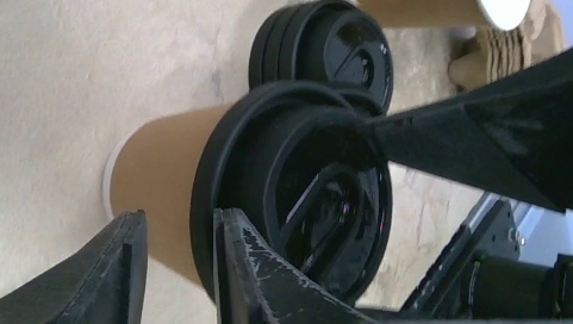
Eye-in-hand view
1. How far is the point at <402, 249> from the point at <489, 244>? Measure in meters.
Measured in 3D, the distance from the point at <402, 249> to the point at <489, 244> is 0.133 m.
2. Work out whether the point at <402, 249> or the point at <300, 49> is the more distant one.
Depth comparison of the point at <402, 249> and the point at <300, 49>: the farther is the point at <402, 249>.
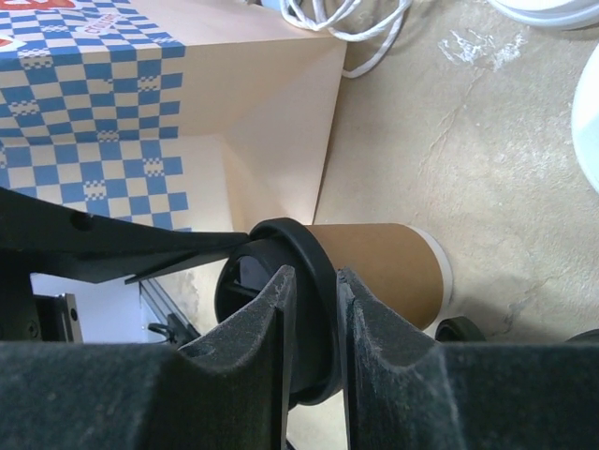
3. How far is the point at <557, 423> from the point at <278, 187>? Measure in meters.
Measured in 3D, the distance from the point at <557, 423> to the point at <278, 187> is 0.281 m.
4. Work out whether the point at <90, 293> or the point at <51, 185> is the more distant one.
Depth comparison of the point at <90, 293> and the point at <51, 185>: the farther is the point at <90, 293>.
